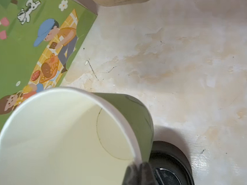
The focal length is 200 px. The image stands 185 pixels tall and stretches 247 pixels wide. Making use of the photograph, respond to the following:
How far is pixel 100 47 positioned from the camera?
306 millimetres

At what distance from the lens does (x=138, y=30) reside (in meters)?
0.286

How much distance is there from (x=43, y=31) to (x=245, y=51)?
0.856ft

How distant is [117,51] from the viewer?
300mm

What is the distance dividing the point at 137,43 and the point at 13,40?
159mm

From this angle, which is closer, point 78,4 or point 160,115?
point 78,4

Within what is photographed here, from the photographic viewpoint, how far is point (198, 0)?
0.839ft

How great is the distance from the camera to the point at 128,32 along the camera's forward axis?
29.0cm

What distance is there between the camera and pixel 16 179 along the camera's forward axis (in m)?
0.134

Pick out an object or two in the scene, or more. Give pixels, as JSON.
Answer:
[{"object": "lidless olive-green paper cup", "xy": [61, 162]}]

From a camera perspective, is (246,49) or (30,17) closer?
(30,17)

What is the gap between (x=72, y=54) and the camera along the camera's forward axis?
31.0cm

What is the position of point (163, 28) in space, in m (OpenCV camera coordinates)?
(0.059, -0.089, 0.275)

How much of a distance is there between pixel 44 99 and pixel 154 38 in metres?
0.198

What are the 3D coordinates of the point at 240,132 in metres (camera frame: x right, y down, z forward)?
(0.162, 0.050, 0.268)

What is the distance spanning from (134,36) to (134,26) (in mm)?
13

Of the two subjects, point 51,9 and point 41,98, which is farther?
point 51,9

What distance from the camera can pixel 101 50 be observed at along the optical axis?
30.7 centimetres
